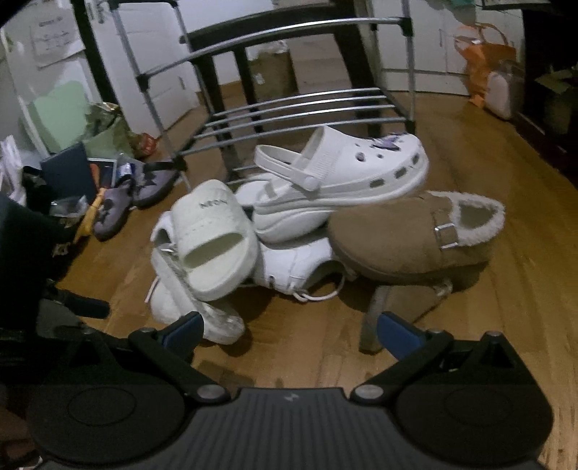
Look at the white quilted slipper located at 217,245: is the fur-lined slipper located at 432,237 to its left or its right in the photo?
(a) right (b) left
a
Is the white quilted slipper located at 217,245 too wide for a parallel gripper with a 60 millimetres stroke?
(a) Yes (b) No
a
